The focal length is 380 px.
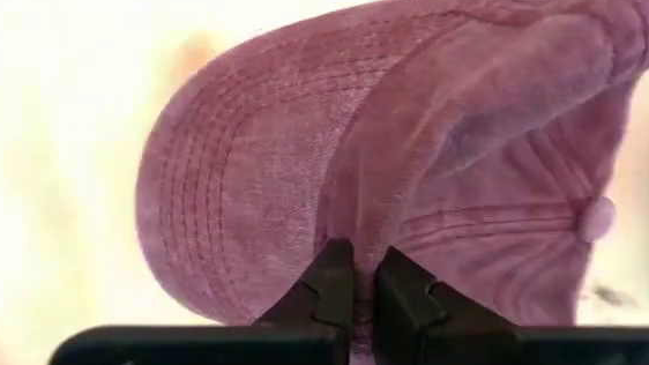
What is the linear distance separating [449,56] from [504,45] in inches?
0.64

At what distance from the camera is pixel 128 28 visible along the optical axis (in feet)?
0.552

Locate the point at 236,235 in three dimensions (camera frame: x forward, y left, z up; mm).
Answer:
(136, 32, -19)

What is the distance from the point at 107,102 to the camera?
0.174 meters

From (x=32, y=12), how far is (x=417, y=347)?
20.1cm

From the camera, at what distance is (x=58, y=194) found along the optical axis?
0.593 ft

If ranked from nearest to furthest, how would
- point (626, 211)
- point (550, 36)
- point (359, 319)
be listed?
point (359, 319) < point (550, 36) < point (626, 211)

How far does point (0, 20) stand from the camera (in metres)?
0.160

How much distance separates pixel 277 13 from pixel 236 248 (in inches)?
4.36

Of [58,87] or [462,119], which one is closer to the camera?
[462,119]

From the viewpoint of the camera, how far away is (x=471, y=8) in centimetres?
12.1

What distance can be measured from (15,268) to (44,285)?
1.6 centimetres

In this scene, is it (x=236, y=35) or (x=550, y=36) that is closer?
(x=550, y=36)

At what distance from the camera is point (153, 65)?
173mm

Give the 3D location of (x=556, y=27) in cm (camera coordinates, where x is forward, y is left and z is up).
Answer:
(11.6, -7.1, 4.7)

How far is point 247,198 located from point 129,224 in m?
0.092

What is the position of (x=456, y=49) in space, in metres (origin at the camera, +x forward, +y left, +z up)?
(0.118, -0.041, 0.041)

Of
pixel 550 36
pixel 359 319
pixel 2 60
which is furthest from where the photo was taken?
pixel 2 60

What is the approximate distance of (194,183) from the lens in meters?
0.134

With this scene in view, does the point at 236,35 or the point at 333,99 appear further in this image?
the point at 236,35

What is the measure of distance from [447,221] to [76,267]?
0.183m

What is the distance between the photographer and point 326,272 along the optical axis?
8.0 cm

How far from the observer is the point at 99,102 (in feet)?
0.570
